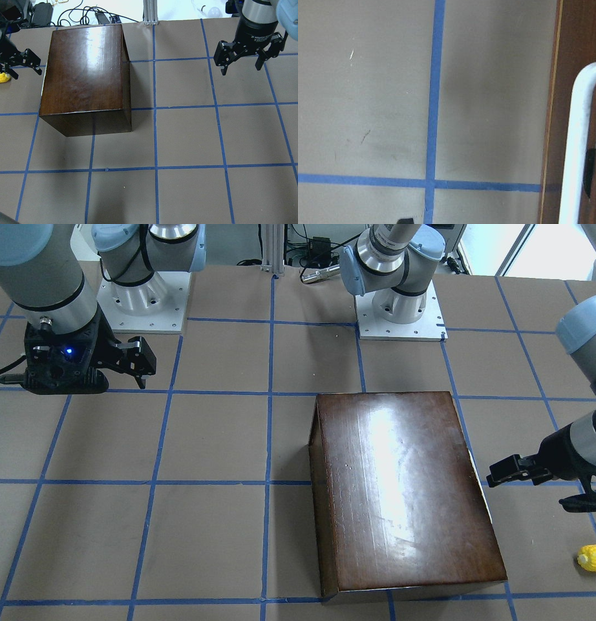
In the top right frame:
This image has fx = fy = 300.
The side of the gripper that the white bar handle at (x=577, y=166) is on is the right.
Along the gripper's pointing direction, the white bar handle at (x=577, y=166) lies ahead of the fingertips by 24 mm.
